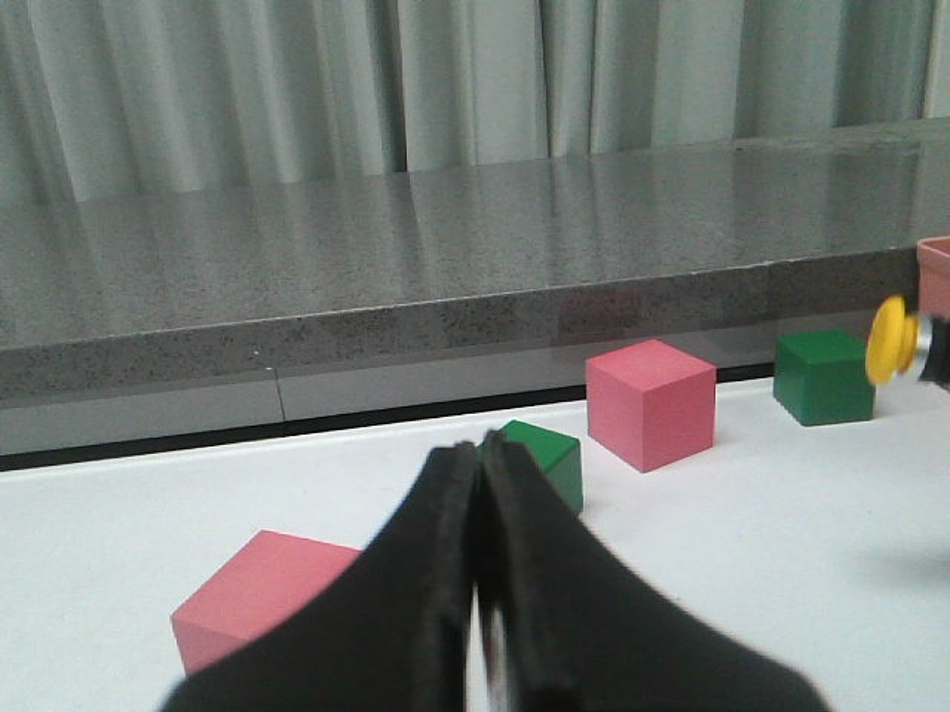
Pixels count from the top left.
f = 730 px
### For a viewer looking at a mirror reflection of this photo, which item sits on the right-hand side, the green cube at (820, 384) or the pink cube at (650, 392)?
The pink cube

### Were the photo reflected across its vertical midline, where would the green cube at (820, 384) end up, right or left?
Left

